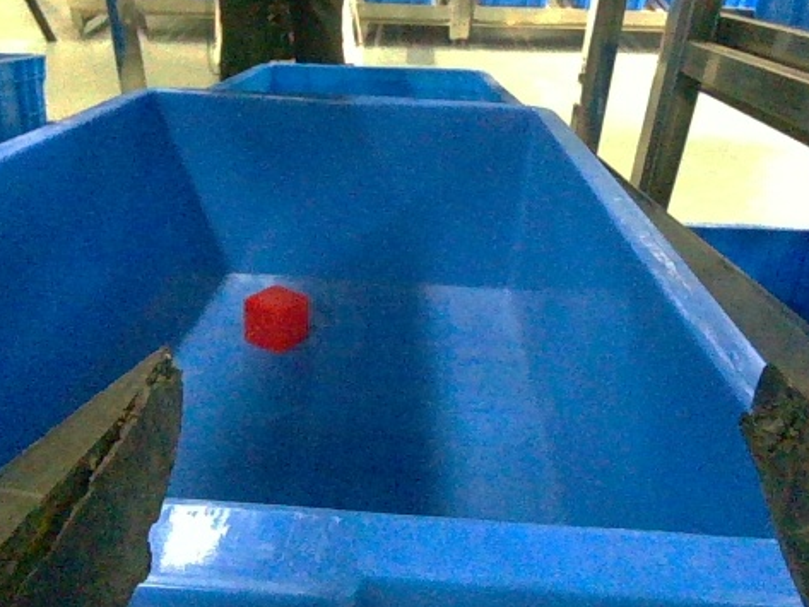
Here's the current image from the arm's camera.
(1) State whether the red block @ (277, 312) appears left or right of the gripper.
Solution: left
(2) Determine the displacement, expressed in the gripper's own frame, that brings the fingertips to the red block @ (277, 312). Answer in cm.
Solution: left 11.0cm; down 23.9cm; forward 32.4cm
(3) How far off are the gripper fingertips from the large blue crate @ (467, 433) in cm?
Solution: around 35.6cm
